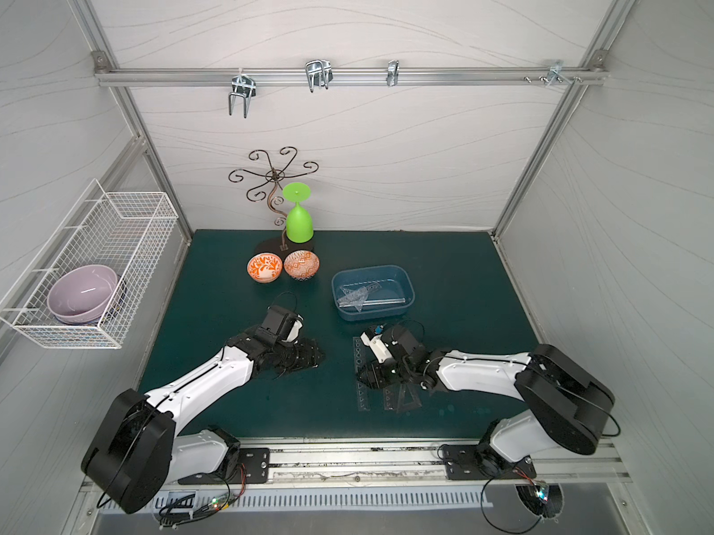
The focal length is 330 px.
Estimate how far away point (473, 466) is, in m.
0.752
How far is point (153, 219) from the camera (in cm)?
71.2
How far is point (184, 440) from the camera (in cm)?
55.3
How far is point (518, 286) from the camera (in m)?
1.140
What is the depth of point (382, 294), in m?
1.064
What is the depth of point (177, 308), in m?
1.066
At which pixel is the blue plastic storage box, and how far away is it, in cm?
(363, 293), 105.2 cm
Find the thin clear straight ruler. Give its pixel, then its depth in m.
(357, 302), 1.024 m
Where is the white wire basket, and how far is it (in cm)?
(114, 243), 77.0 cm
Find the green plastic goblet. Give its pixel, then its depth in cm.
(299, 226), 94.0 cm
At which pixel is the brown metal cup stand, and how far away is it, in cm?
(280, 244), 115.5 cm
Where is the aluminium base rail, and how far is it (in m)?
(392, 464), 0.768 m
